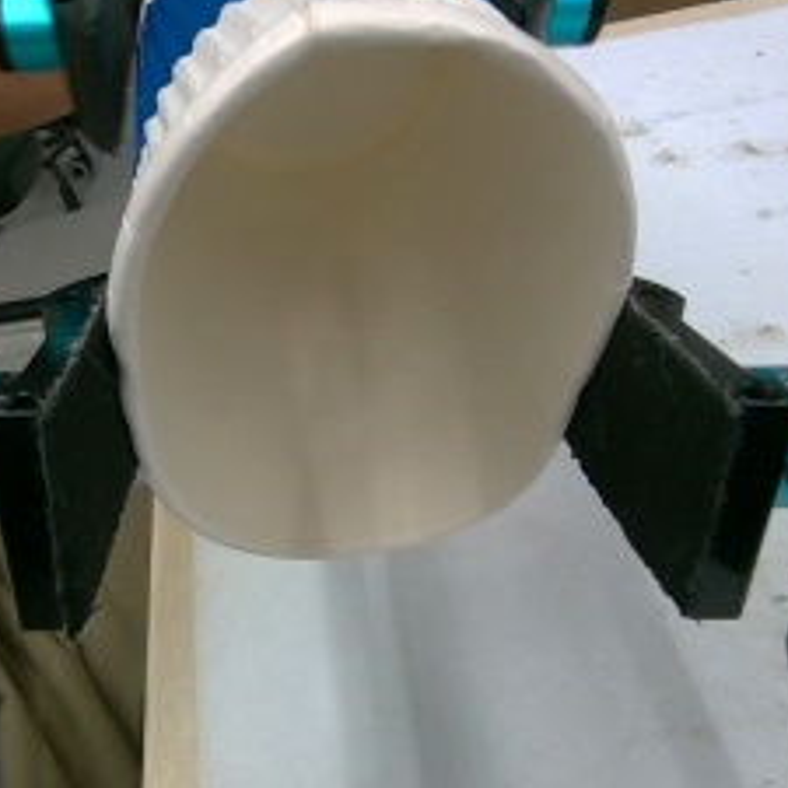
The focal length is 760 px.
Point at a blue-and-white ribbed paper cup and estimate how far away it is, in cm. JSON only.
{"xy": [372, 253], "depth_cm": 12.8}
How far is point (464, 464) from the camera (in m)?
0.12
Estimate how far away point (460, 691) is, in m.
0.19
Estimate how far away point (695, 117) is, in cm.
40.6
